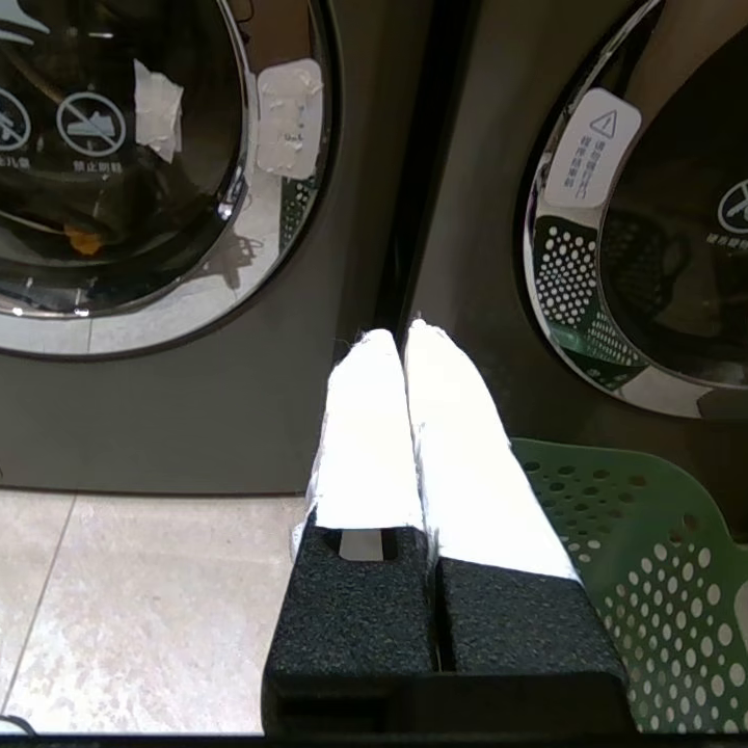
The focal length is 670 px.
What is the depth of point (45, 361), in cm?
73.3
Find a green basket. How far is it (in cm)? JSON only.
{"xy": [632, 512], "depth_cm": 73.9}
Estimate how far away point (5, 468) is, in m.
0.889
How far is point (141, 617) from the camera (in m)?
0.839
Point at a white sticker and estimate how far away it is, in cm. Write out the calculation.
Pixel: (599, 133)
Edge pixels: (566, 207), (616, 97)
Span in pixels = sqrt((616 - 566)^2 + (207 - 97)^2) = 121 px
True span ≈ 9.3 cm
Distance = focal length * true span / span in pixels = 670 * 9.3 / 121 = 51.5 cm
